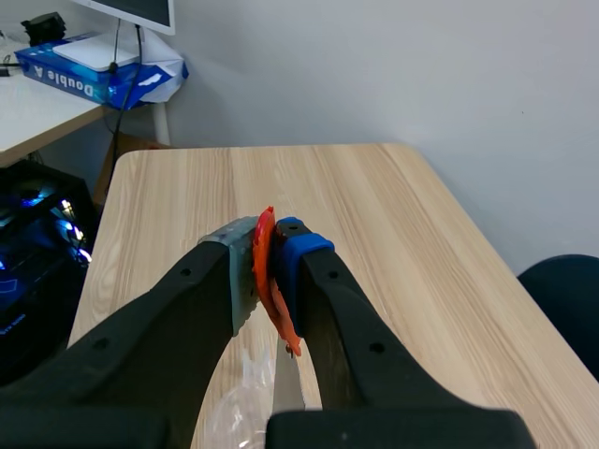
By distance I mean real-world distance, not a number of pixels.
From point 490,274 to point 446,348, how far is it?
0.159 m

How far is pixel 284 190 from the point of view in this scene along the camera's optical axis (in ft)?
2.083

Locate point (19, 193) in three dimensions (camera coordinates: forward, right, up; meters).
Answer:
(0.916, -0.726, 0.074)

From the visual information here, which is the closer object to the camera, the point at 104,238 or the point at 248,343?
the point at 248,343

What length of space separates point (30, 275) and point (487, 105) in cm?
121.1

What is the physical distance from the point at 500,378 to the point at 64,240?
48.42 inches

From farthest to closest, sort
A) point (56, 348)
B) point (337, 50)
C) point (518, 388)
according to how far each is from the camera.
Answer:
point (56, 348) > point (337, 50) > point (518, 388)

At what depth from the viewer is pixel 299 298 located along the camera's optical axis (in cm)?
10.4

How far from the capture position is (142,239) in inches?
20.60

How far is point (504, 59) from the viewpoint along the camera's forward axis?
0.631 metres

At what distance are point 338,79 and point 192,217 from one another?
1.410 feet

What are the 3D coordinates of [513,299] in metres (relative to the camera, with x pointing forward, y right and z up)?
(0.508, 0.291, -0.108)

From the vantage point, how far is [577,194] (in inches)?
27.70

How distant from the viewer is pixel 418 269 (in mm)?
533

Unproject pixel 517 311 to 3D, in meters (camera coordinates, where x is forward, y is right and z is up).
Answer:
(0.494, 0.288, -0.121)

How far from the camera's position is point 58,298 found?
109.1cm

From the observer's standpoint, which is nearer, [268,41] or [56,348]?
[268,41]

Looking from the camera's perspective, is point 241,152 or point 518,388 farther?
point 241,152

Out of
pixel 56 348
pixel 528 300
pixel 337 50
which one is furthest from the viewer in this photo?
pixel 56 348

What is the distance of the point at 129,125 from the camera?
1036 millimetres

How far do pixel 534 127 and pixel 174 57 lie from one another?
2.561 feet

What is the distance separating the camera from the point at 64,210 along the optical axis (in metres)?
1.047

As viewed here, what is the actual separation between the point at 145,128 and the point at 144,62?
24.2 cm
